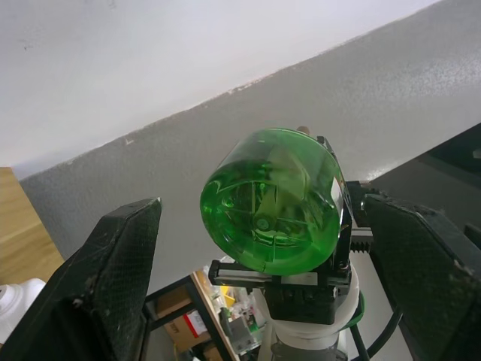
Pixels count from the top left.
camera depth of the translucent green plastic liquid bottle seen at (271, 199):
8.7 cm.
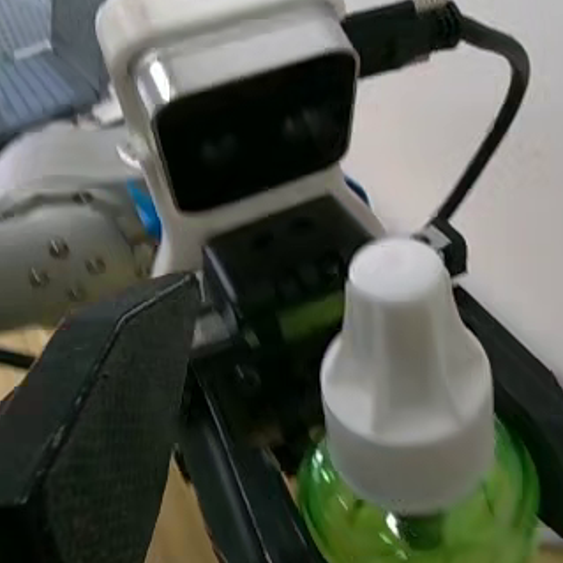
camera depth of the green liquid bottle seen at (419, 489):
10.5 cm.
